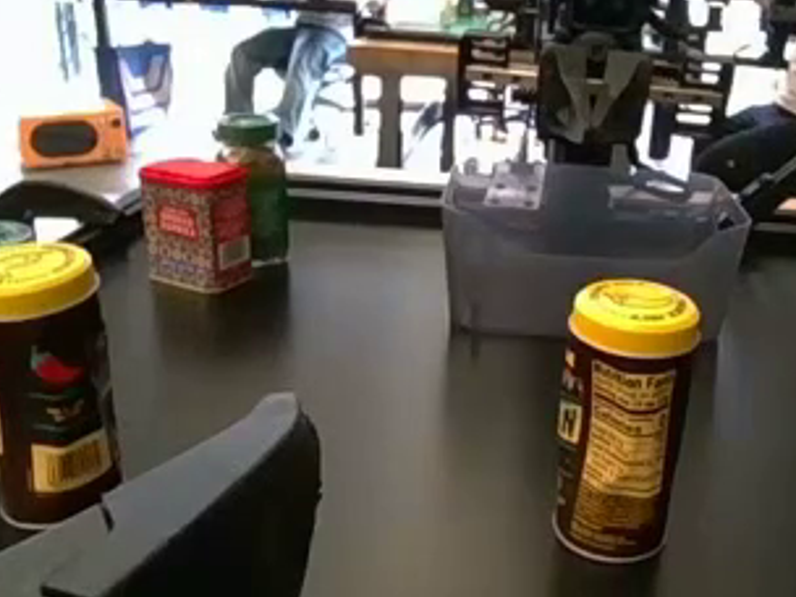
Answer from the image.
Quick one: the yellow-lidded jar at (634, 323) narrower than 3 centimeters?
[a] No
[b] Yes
a
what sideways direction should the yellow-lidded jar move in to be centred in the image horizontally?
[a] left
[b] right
a
